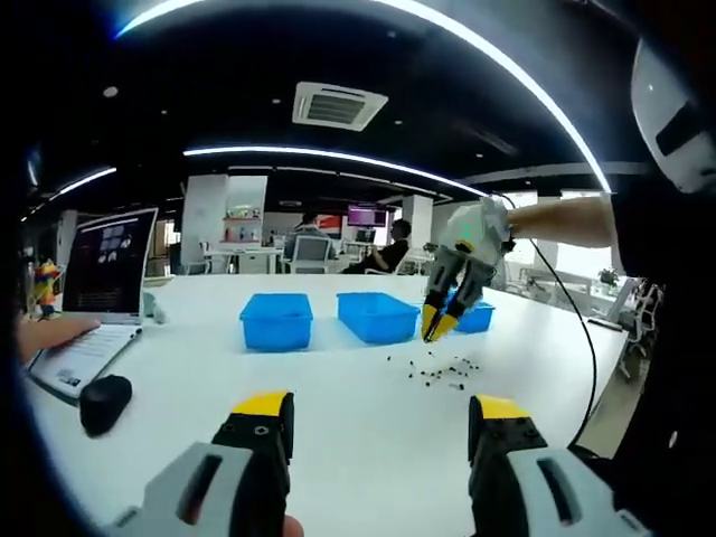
Operator: Tell me the depth offset from point [429, 468] to point [363, 125]. (Unit: centimeters) Answer in a sentence.
Robot: The camera's distance to point [363, 125] is greater than its distance to point [429, 468] by 225.8 cm.
Operator: quick check: point [451, 333] or point [324, 352] closer to cam? Answer in a sentence.
Robot: Of the two, point [451, 333] and point [324, 352], the one nearest the camera is point [324, 352].
Operator: From the camera, how far is point [195, 321] (centimeters)? Tell me briefly.
Robot: The camera's distance to point [195, 321] comes out to 39.7 cm.
Operator: Does point [302, 206] lie beyond 200 cm of the camera?
Robot: yes
